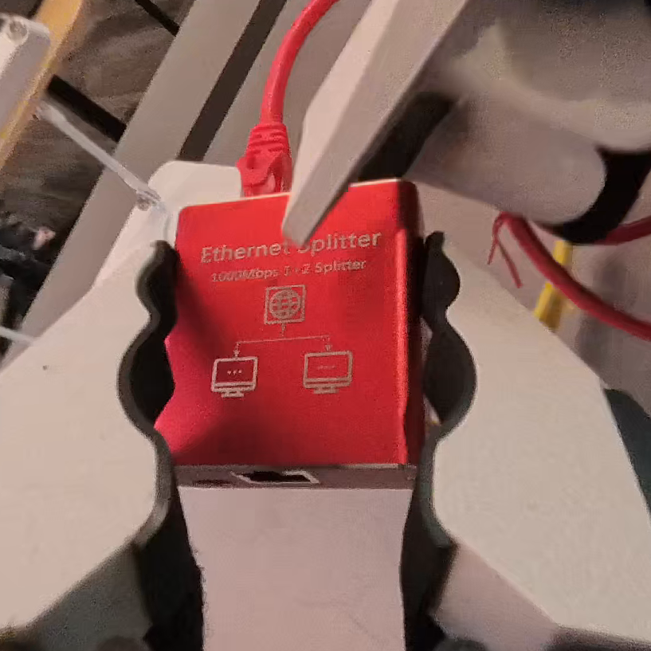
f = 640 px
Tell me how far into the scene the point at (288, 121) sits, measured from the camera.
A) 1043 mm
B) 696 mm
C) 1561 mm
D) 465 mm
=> D
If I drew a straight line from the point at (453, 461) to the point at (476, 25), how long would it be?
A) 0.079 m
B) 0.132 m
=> A
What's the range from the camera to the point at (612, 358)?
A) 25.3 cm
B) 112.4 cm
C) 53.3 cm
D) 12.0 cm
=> A
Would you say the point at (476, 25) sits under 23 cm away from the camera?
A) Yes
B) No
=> A
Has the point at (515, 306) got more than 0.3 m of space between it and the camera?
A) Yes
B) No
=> B
